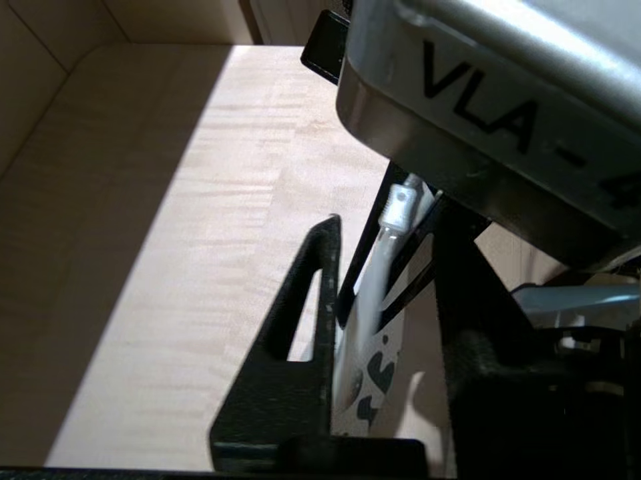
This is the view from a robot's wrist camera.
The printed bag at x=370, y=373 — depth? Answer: Around 5.6 in
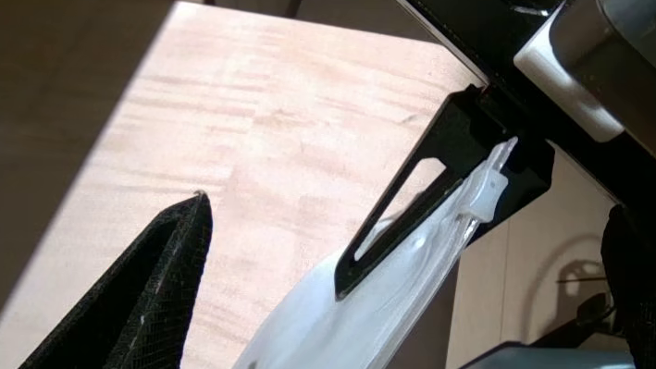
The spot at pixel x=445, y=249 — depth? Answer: Around 5.9 in
